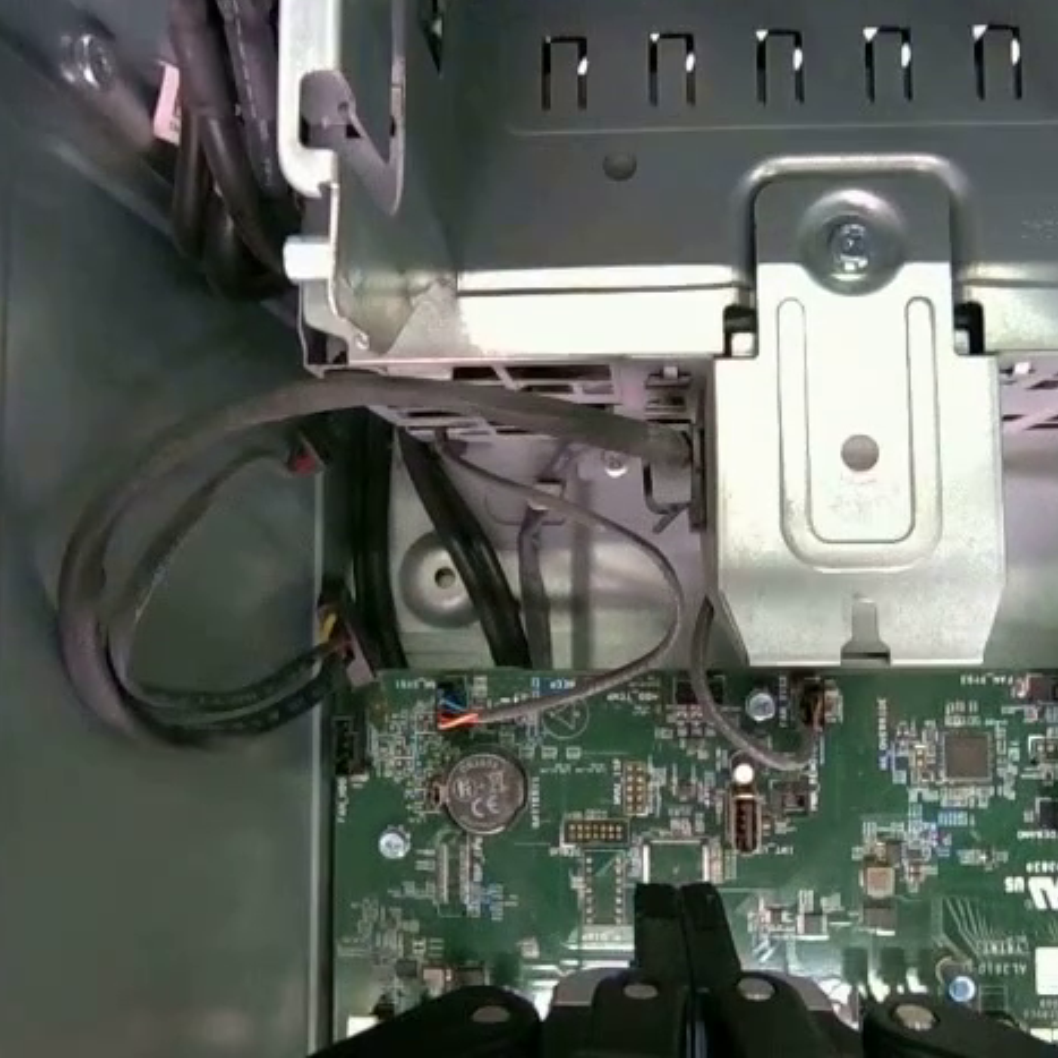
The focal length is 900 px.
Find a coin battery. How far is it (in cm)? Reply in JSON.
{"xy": [483, 789], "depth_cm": 22.5}
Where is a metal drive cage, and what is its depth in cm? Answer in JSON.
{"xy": [852, 424], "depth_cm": 15.2}
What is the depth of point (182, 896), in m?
0.16
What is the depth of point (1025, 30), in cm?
15.4
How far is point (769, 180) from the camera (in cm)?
15.7
